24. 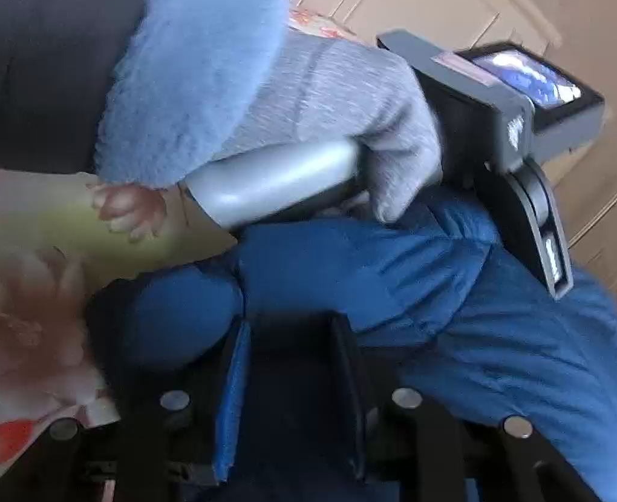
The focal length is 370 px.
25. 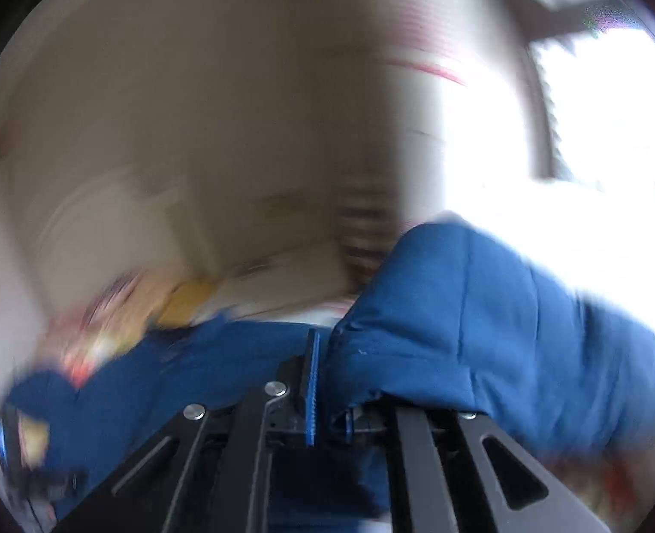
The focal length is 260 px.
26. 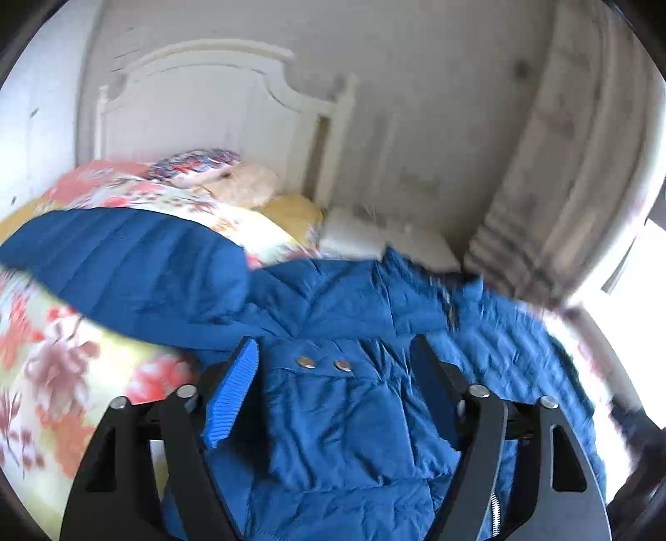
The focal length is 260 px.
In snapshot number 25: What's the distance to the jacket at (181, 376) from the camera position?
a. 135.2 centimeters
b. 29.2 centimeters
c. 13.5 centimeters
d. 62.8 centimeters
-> b
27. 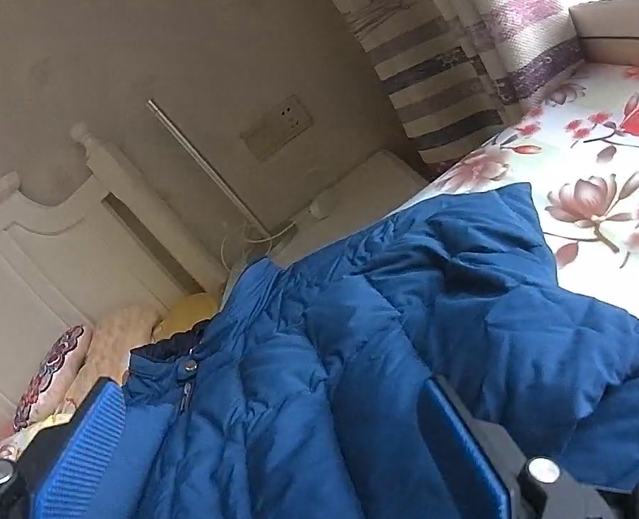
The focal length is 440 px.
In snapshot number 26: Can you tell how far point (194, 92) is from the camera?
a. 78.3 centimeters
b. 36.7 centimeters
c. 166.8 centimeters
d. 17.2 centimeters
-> a
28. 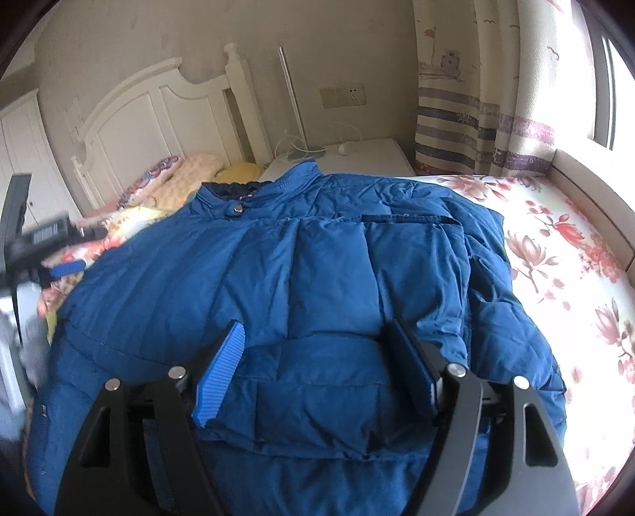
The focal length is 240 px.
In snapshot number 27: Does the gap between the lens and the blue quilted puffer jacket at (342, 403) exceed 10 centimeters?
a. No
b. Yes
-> b
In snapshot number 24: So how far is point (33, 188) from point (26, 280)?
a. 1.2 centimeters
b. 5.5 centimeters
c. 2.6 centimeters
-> b
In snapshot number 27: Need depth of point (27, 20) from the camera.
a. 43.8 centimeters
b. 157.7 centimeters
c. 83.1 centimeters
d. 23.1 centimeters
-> c
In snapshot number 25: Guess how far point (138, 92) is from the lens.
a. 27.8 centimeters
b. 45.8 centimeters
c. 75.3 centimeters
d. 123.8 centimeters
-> c
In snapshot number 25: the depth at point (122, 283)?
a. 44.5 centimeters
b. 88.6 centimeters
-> b
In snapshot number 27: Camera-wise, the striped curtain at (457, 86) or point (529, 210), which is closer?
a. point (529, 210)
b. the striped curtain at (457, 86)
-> a
